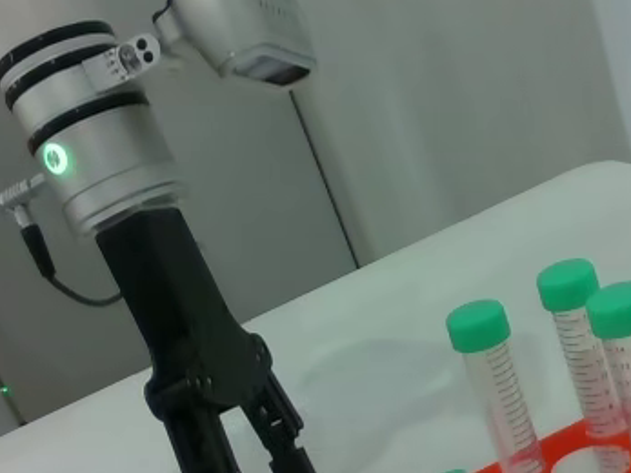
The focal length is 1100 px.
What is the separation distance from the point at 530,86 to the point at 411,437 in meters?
0.777

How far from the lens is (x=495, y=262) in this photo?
758 mm

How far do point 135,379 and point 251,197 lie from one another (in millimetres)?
1213

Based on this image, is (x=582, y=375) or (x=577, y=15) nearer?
(x=582, y=375)

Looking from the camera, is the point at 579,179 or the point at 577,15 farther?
the point at 577,15

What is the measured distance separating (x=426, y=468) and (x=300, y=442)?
0.096 metres

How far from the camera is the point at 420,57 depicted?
149.4 centimetres

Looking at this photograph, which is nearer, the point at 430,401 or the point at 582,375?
the point at 582,375

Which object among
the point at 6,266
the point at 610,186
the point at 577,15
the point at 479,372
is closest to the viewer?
the point at 479,372

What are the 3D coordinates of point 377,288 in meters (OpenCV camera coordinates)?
(0.045, 0.037, 0.795)

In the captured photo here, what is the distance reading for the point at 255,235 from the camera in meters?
2.015

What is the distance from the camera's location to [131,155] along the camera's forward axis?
0.482 m

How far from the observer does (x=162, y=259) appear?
484 mm

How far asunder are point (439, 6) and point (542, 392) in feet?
2.962

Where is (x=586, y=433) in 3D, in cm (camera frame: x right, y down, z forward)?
(10.3, 7.5, 41.0)

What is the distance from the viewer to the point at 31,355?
6.692 ft

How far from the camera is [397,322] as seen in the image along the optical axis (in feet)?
2.362

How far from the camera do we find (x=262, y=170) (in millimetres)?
1990

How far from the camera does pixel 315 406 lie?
25.44 inches

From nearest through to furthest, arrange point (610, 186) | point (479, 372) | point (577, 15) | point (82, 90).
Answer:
point (479, 372) → point (82, 90) → point (610, 186) → point (577, 15)

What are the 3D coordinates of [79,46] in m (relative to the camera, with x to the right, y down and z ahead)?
(-0.099, -0.080, 0.480)

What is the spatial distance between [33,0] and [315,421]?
27.8cm

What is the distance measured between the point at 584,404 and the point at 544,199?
1.490ft
